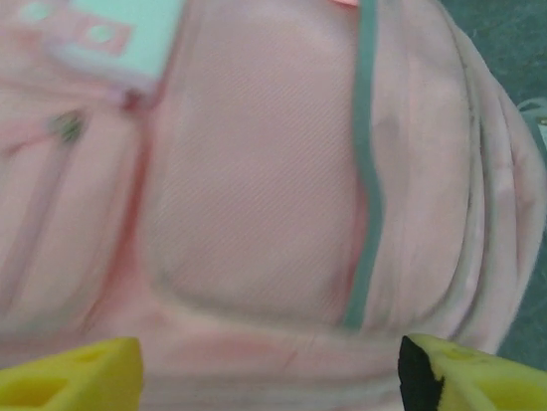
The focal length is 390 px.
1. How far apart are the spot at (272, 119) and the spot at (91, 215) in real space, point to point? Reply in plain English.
roughly 10.2 cm
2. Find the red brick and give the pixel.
I don't see any red brick in this image.
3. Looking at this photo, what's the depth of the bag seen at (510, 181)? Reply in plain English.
Close to 22.8 cm.
